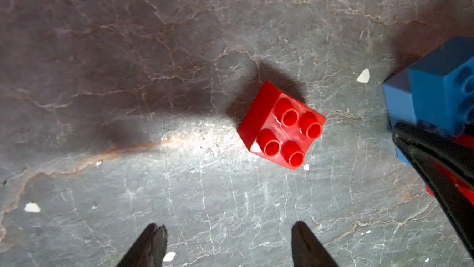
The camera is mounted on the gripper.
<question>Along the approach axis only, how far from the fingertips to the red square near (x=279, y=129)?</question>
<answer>3.7 cm</answer>
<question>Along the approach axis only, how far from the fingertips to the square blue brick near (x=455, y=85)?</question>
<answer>4.4 cm</answer>
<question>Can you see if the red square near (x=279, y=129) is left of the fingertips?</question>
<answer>Nope</answer>
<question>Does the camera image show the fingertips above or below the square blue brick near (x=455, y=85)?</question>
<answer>Below</answer>
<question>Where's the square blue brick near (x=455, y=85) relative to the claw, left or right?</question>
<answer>Right</answer>
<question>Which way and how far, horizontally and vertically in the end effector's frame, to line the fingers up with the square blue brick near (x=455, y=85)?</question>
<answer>11.1 cm to the right, then 4.1 cm up</answer>
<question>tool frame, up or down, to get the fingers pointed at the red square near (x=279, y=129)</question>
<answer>Up</answer>
